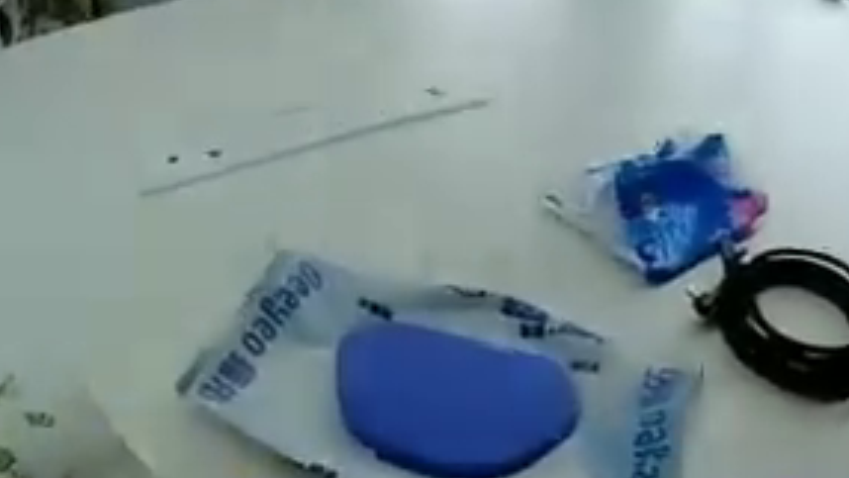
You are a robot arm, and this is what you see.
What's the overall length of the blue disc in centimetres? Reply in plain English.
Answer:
A ruler laid along the blue disc would read about 10.1 cm.
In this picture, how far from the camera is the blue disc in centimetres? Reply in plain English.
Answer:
The estimated depth of the blue disc from the camera is 25.5 cm.
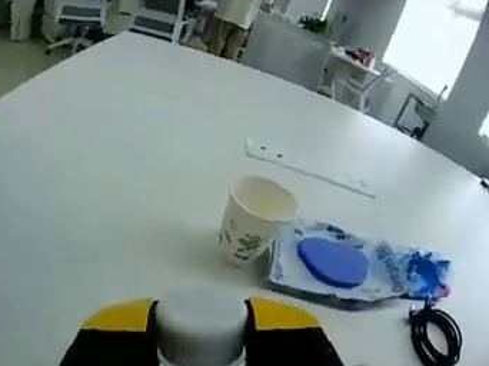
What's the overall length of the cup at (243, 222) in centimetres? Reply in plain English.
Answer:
A ruler laid along the cup at (243, 222) would read about 8.9 cm.
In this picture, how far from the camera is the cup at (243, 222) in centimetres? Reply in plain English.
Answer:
The estimated depth of the cup at (243, 222) from the camera is 27.5 cm.
